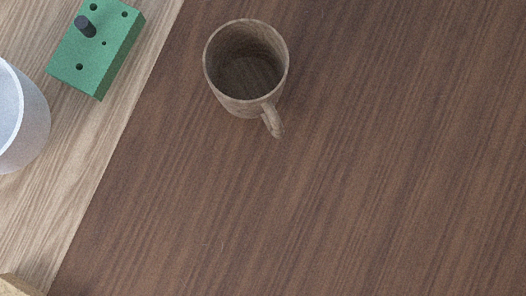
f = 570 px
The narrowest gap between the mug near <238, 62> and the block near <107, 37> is 92 millimeters.
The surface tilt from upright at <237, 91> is 90 deg.
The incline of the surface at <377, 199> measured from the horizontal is 0 deg.
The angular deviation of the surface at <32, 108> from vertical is 1 deg.
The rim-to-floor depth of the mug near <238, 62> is 95 millimeters.
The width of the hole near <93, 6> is 8 millimeters.
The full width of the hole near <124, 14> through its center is 6 millimeters.
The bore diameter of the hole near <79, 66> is 7 millimeters.
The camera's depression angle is 83 deg.
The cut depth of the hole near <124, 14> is 8 millimeters.
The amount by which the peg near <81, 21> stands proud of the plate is 27 millimeters.
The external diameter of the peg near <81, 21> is 14 millimeters.
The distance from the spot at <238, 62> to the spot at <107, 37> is 133 millimeters.
